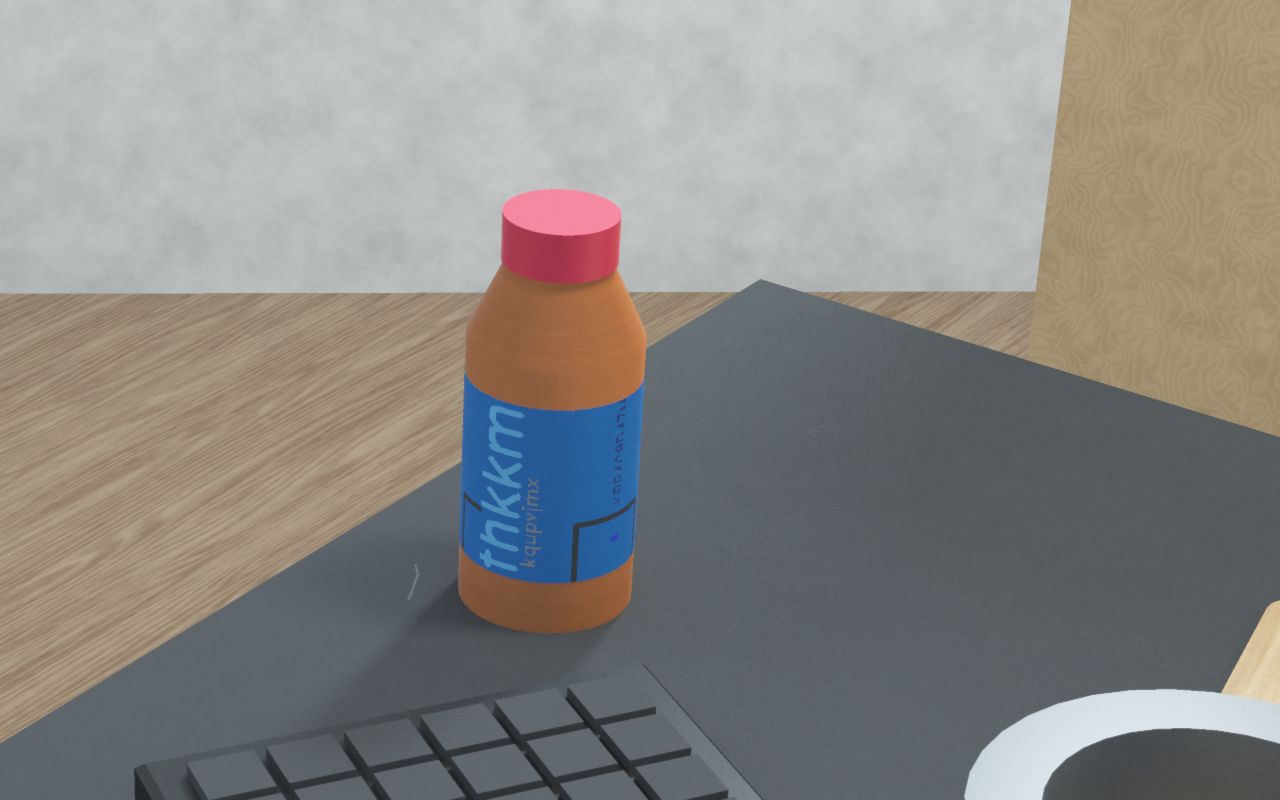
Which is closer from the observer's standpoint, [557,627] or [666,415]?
[557,627]

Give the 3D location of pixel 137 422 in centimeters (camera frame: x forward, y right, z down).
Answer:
(282.2, -47.3, 2.1)

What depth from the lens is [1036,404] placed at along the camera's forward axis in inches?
36.14

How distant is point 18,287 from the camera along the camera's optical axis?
3064mm

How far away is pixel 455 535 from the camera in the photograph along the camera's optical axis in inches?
32.44

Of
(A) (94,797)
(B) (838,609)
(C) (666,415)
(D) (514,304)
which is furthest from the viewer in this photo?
(C) (666,415)

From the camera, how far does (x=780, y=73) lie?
3.064m

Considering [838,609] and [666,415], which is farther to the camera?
[666,415]

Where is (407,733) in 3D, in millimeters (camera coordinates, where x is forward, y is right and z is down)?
(697, -54, 78)

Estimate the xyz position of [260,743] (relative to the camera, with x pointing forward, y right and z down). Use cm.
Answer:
(69.5, -8.8, 8.0)

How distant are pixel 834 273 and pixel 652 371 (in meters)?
2.261

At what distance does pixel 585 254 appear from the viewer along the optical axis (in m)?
0.742

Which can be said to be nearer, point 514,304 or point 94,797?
point 94,797

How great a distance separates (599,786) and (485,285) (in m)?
2.460

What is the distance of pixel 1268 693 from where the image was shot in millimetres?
767

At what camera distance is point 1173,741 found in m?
0.660

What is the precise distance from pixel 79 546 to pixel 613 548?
189.1 cm

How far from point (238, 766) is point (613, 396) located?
0.461 ft

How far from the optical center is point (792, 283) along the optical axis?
10.406 ft

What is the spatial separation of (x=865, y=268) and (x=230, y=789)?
2534 mm

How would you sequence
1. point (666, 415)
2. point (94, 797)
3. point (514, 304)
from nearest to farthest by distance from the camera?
point (94, 797)
point (514, 304)
point (666, 415)

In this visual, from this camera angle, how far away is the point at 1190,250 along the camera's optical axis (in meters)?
1.191

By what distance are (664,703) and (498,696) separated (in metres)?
0.040
